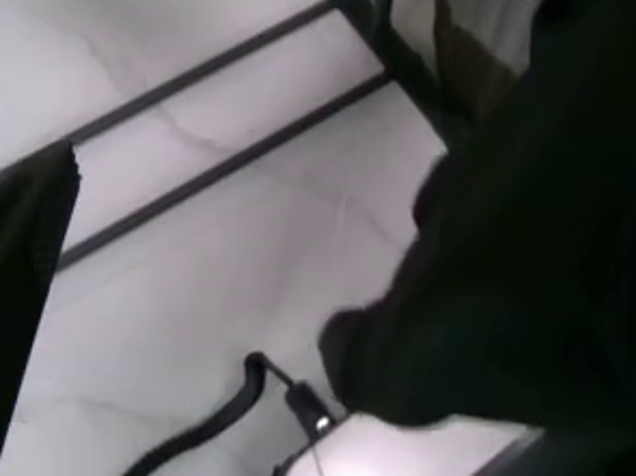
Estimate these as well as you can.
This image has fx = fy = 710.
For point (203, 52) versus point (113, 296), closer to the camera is point (113, 296).
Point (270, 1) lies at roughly 0.999 m from the camera.
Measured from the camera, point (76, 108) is 0.917 m away.
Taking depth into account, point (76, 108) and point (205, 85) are 0.175 m apart.
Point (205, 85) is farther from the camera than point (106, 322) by 0.129 m.
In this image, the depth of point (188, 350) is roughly 0.823 m.
